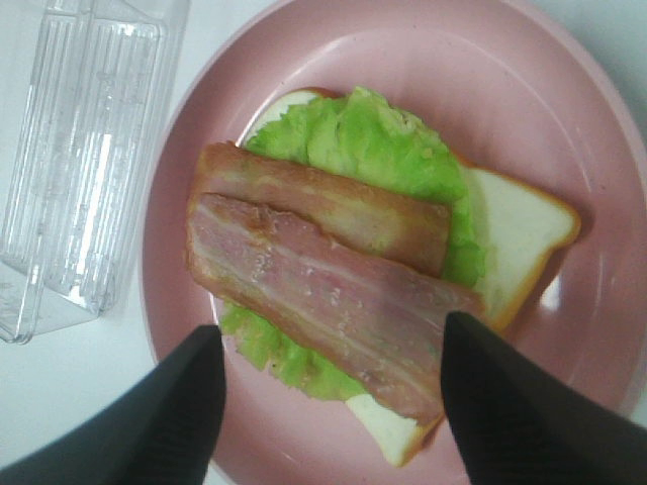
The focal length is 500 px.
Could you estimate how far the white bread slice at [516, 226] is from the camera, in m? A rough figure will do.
Roughly 0.16 m from the viewpoint.
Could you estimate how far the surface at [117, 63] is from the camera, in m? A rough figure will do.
Roughly 0.30 m from the viewpoint.
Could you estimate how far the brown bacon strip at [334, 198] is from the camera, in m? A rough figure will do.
Roughly 0.19 m from the viewpoint.
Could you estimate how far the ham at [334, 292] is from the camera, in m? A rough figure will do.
Roughly 0.18 m from the viewpoint.
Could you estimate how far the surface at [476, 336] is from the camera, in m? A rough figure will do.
Roughly 0.10 m from the viewpoint.
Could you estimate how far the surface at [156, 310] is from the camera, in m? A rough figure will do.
Roughly 0.24 m from the viewpoint.
